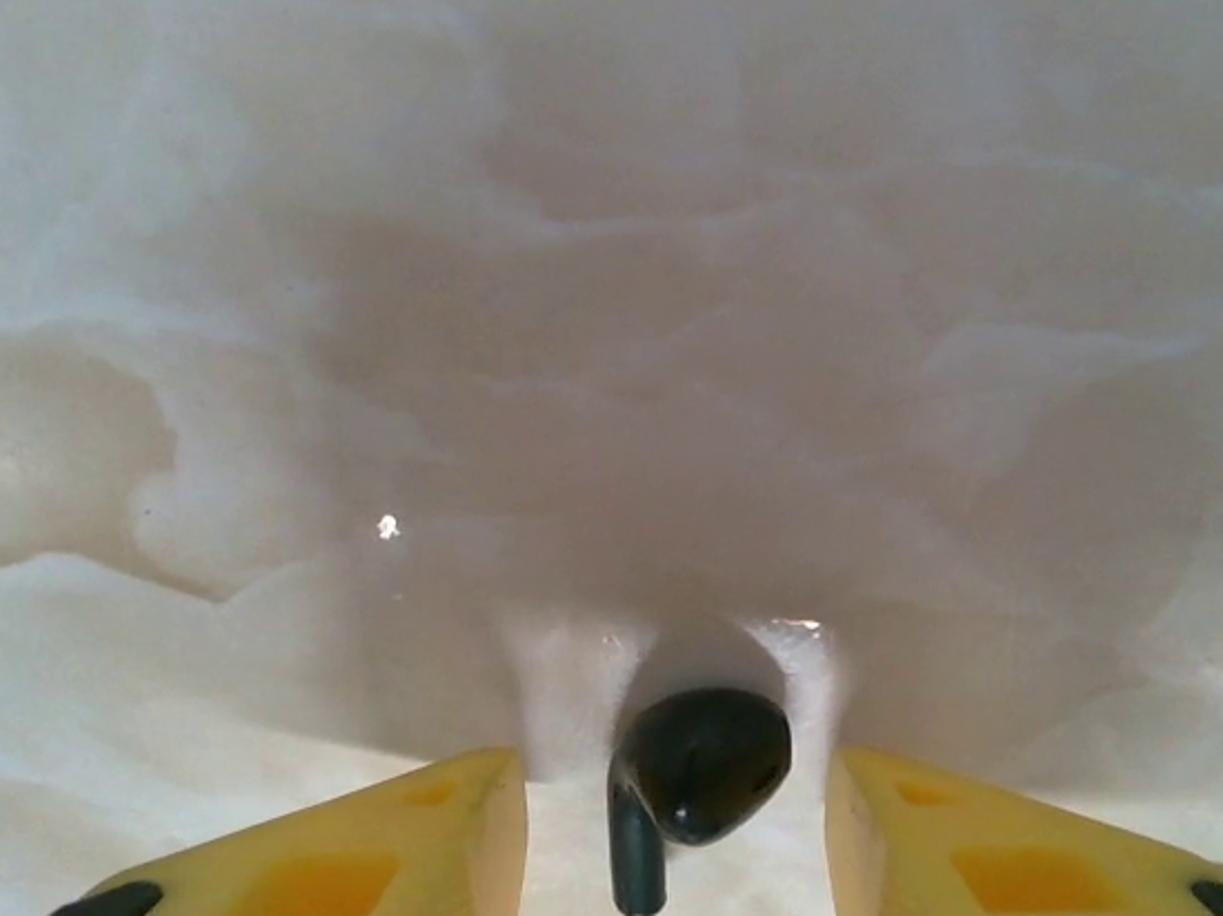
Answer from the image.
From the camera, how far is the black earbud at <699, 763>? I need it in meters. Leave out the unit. 0.085
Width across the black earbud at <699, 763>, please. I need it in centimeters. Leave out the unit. 1.4
